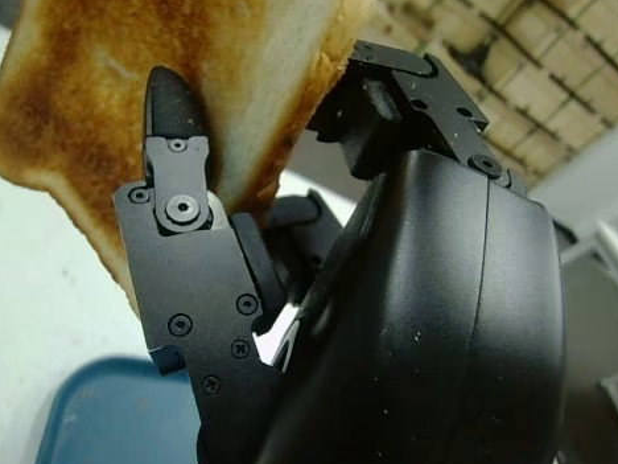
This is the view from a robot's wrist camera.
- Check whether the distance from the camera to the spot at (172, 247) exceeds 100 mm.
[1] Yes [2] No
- 2
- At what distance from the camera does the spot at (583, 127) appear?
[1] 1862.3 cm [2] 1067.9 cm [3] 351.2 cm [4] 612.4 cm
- 3
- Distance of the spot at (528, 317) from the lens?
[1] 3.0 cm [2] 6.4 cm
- 2
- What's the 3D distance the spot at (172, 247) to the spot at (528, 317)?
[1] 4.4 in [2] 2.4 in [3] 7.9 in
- 2
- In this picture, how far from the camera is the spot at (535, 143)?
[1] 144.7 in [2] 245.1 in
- 1
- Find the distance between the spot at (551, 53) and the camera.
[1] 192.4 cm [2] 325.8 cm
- 2
